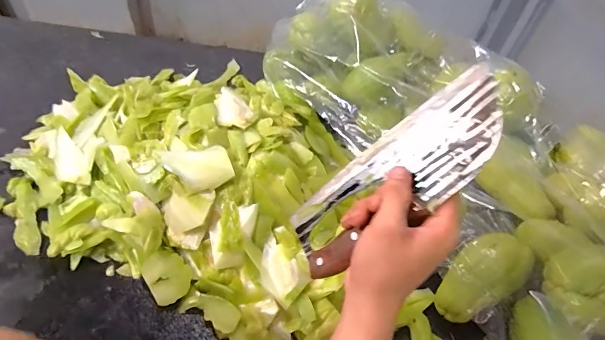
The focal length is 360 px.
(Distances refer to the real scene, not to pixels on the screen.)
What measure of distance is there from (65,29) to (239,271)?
667 millimetres

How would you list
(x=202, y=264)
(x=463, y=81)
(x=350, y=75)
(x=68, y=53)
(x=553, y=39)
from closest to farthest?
(x=463, y=81), (x=202, y=264), (x=350, y=75), (x=68, y=53), (x=553, y=39)

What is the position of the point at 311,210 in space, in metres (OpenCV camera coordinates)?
(0.009, 0.042, 0.373)

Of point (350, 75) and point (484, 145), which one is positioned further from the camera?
point (350, 75)

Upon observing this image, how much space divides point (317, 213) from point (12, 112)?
24.55 inches

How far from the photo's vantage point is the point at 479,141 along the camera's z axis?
28.5 centimetres

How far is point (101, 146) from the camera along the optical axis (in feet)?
1.553

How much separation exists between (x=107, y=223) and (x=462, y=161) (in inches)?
15.88

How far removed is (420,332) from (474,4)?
1.443 metres

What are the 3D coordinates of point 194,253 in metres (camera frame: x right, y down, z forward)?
(-0.128, 0.098, 0.420)

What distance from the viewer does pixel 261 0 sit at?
1.649 m

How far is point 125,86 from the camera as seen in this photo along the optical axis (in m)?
0.539

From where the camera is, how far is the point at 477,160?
0.924 feet

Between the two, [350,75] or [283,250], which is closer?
[283,250]

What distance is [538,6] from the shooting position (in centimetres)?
116.7

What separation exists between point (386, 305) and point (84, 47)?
2.514 ft

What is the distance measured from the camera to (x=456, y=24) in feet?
5.000

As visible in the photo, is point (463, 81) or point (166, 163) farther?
point (166, 163)

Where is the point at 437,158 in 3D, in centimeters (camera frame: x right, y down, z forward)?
(11.2, -1.0, 30.3)

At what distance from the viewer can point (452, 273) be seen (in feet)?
1.436

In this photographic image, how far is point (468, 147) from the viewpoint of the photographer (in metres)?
0.289

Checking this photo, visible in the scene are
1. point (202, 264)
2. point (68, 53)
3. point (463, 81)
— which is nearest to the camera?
point (463, 81)

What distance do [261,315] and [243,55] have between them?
56.3cm
